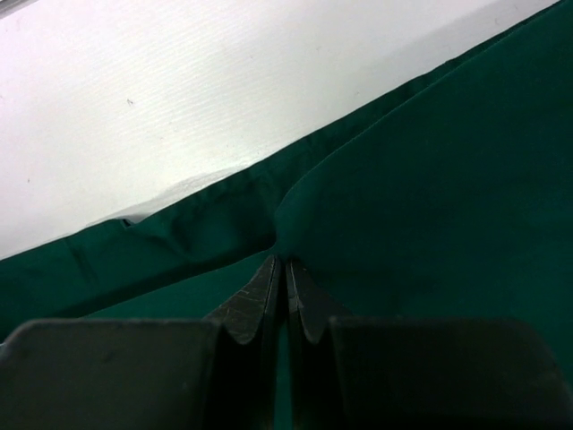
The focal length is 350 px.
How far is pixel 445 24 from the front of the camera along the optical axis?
21.4 centimetres

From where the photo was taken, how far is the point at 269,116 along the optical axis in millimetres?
232

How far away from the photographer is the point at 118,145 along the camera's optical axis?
246 millimetres

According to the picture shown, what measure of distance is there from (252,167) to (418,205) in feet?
0.392

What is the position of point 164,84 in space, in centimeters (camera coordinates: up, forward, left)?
(8.8, 23.8, 8.2)

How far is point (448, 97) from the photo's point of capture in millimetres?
141

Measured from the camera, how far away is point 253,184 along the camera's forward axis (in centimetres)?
23.4

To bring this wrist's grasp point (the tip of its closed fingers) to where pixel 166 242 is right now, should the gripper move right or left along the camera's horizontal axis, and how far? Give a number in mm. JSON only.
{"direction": "left", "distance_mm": 79}

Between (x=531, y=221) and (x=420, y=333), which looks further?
(x=531, y=221)

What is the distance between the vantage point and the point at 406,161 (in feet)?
0.469

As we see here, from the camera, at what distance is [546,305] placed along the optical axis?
14.5cm

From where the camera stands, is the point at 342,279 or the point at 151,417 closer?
the point at 151,417

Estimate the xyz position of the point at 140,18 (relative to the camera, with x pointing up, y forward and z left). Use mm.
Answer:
(133, 237, 98)

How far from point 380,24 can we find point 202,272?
7.81 inches

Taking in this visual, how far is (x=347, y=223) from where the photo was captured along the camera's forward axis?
0.144 meters

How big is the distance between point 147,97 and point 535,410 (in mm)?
260

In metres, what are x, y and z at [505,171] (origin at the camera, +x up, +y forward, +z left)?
(0.017, 0.142, -0.090)

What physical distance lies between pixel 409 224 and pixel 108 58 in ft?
0.747

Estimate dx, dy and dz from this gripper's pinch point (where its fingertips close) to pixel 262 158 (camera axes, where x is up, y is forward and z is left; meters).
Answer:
(0.056, 0.085, 0.012)

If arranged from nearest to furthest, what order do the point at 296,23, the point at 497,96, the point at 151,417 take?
the point at 151,417
the point at 497,96
the point at 296,23

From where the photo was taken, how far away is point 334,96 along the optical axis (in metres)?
0.226

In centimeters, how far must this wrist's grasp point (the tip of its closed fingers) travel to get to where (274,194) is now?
8.9

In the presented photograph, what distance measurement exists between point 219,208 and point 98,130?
0.104 meters

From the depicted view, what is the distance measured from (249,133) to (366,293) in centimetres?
13.4

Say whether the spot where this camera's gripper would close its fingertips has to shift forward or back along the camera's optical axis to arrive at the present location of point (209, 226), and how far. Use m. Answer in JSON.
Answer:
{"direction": "forward", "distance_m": 0.091}

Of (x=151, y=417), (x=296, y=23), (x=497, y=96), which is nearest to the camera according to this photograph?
(x=151, y=417)
